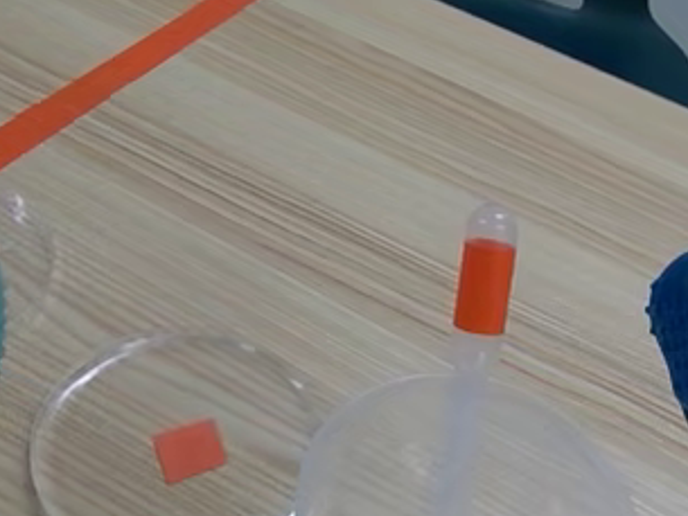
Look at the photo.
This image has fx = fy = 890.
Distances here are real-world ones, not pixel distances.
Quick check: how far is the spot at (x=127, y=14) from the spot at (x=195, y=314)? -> Roughly 20.7 centimeters.
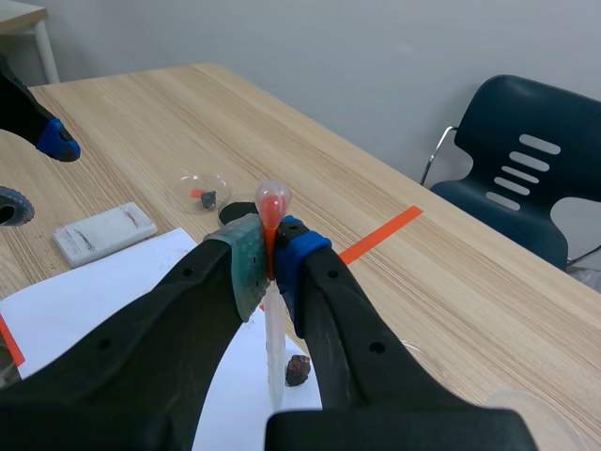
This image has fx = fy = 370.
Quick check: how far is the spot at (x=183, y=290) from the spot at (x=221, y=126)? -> Roughly 66.5 centimeters.
